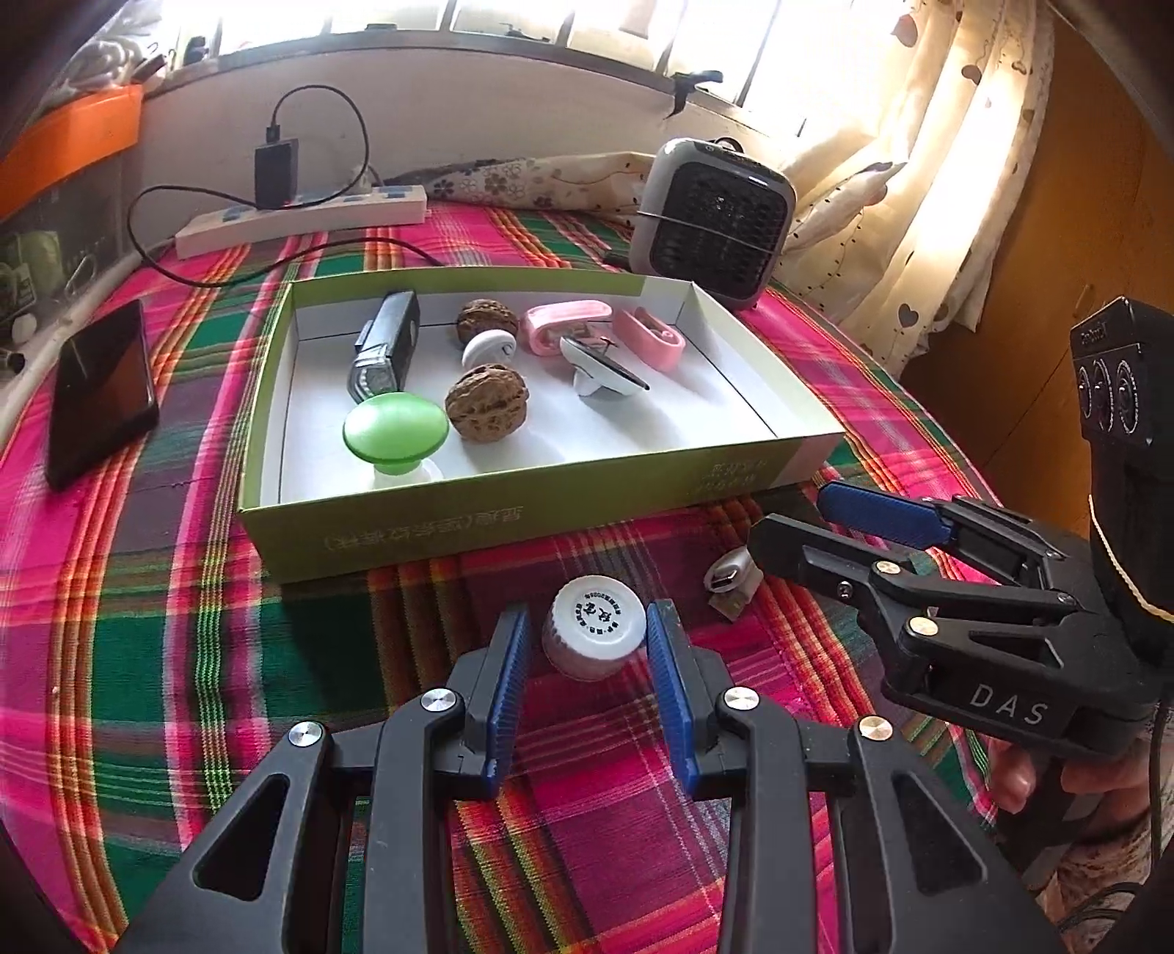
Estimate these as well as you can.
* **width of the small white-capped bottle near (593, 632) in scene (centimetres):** 3.0
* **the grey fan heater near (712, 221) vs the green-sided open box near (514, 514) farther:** grey fan heater
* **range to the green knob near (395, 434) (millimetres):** 122
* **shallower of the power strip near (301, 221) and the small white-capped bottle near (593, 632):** small white-capped bottle
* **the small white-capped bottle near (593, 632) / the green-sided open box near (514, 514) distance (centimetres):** 4.3
